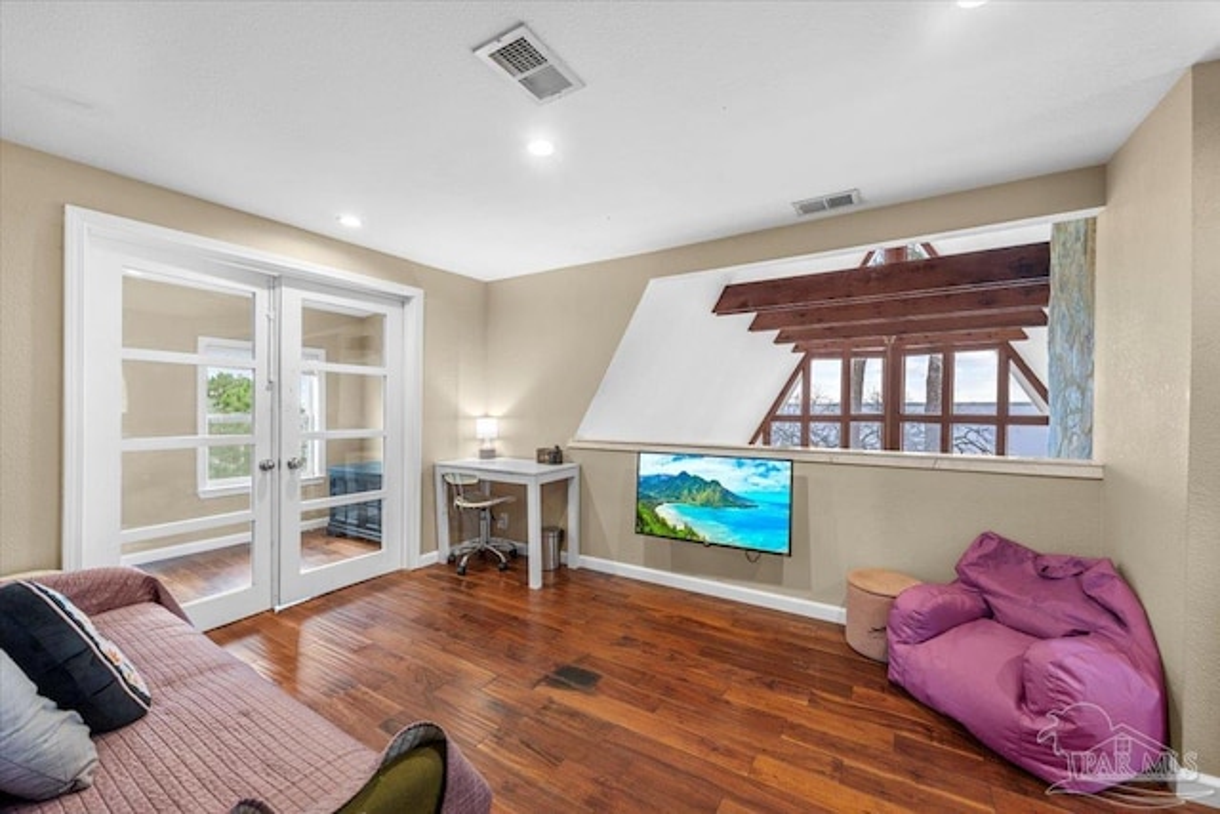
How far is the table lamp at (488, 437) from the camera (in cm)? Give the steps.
Edges: (487, 415), (487, 459)
Real size ≈ 40.7 cm
Size in pixels = 459 - 415 = 44 px
Focal length ≈ 490 px
Depth = focal length · real size / size in pixels = 490 · 40.7 / 44 = 453.2 cm
